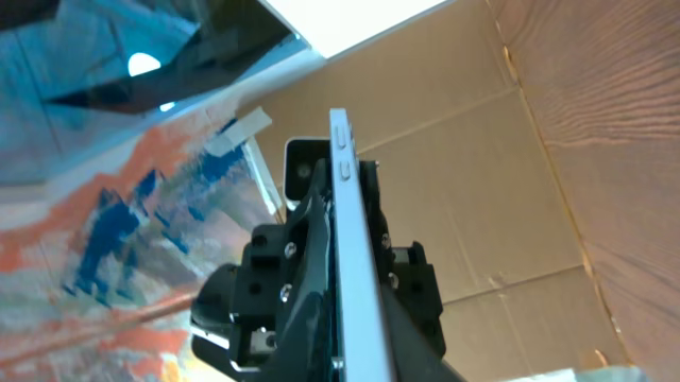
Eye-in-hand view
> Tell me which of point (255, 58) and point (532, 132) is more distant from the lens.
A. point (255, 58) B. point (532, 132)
A
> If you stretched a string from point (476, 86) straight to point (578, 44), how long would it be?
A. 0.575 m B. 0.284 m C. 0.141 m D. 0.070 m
B
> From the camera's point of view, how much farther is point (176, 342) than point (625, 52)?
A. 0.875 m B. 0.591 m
B
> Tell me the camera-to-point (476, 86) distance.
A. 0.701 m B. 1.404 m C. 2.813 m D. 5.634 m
A
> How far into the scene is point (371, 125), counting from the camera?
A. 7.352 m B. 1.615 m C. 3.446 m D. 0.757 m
D
